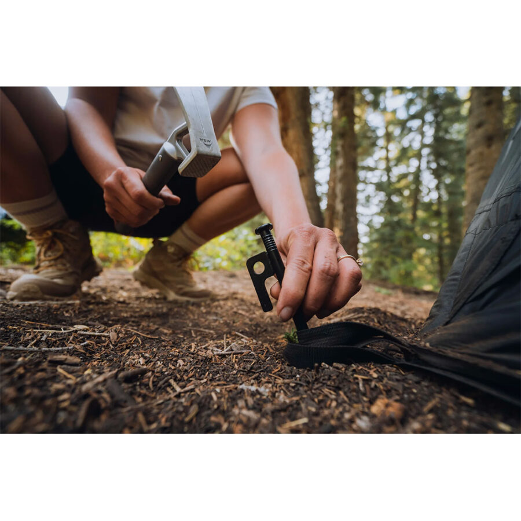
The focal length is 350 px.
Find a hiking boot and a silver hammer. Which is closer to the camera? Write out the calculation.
Hiking boot: pixel (57, 264), depth ~ 73.2 cm
Silver hammer: pixel (178, 150), depth ~ 51.3 cm
Comparison: 51.3 < 73.2
Answer: silver hammer
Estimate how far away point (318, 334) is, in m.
0.44
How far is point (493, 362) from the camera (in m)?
0.34
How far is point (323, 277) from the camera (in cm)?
44.5
